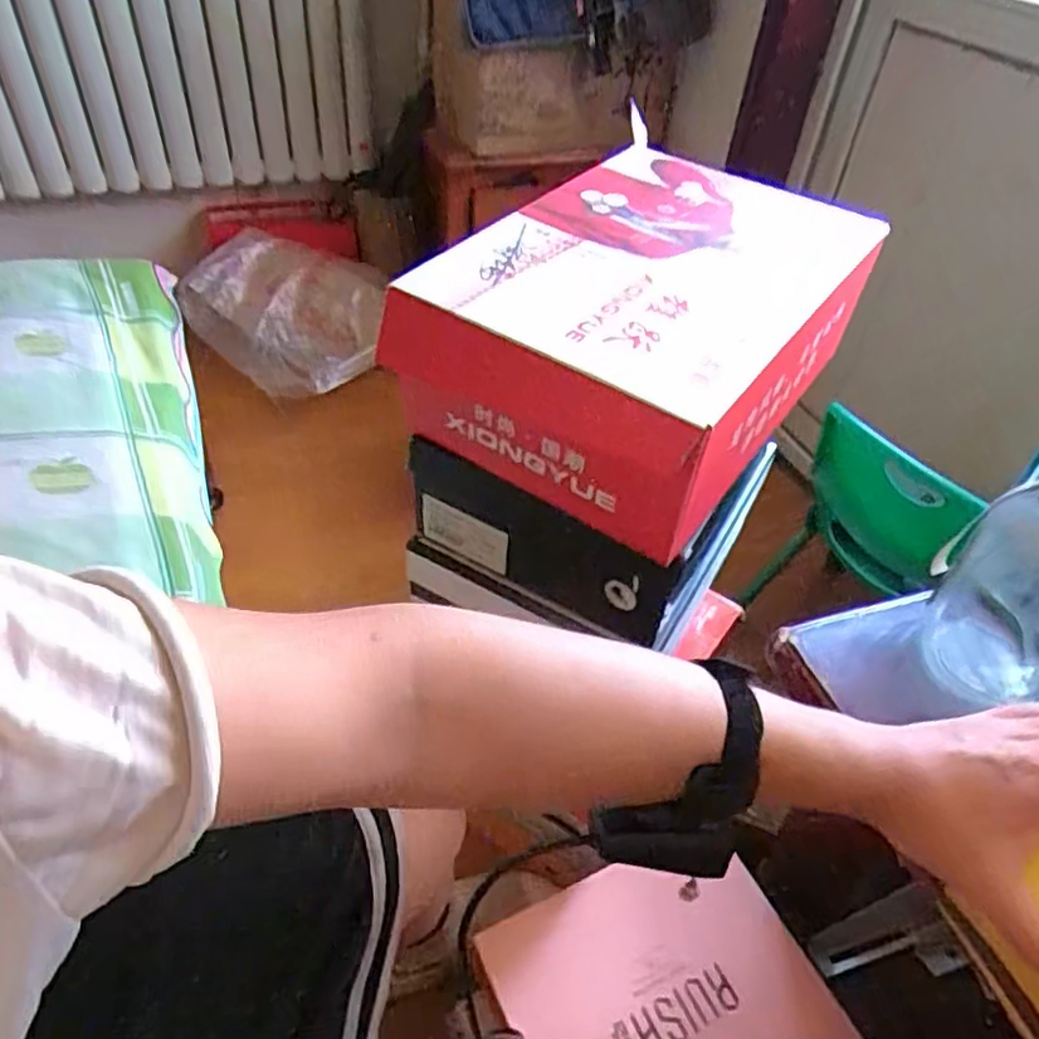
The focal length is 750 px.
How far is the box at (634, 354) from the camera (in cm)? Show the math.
Opposite edges: (389, 286), (741, 473)
Physical size ≈ 30.1 cm
Size in the image = √((741 − 389)² + (473 − 286)²) = 399 px
Distance = focal length × physical size / size in the image = 750 × 30.1 / 399 = 56.6 cm
